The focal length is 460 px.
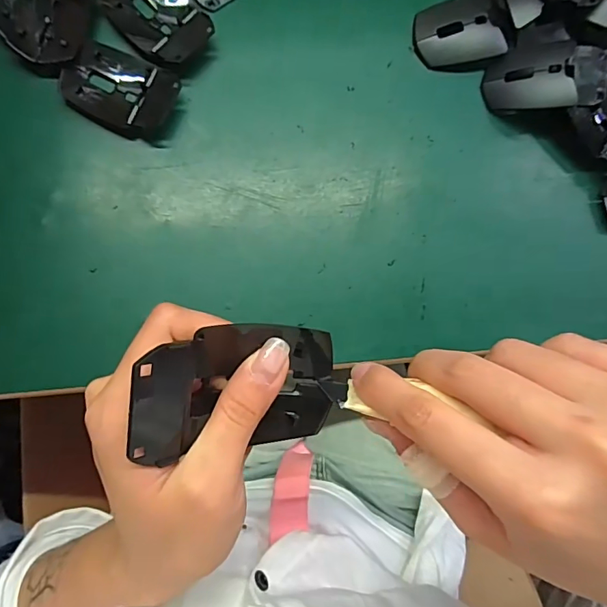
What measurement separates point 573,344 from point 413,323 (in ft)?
0.581

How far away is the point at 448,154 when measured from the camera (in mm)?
364

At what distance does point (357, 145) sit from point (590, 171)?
7.18 inches

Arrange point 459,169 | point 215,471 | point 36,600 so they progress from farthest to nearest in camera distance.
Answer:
point 459,169
point 36,600
point 215,471

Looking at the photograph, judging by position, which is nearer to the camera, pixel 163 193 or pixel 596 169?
pixel 163 193

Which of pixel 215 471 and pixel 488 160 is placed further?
pixel 488 160

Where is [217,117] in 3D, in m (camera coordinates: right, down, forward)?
(-0.064, -0.136, 0.340)

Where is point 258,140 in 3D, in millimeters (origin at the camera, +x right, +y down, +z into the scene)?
(-34, -121, 345)

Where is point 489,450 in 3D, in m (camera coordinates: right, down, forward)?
(0.056, 0.044, 0.142)

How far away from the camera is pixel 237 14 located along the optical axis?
34.9cm

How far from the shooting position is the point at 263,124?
347mm

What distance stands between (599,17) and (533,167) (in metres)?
0.119

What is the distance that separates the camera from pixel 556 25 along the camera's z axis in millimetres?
362

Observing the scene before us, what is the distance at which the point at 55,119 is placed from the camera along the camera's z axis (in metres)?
0.319

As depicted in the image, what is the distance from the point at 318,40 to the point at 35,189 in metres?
0.235

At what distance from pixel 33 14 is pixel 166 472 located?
0.338 meters

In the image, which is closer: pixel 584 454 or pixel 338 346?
pixel 584 454

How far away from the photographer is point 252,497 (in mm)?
409

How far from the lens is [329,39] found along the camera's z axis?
36.0 cm

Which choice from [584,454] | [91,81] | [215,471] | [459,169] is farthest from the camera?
[459,169]

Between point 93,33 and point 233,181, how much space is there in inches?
5.64

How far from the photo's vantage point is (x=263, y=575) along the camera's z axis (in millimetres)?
302

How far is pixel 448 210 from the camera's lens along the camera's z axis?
1.189 ft
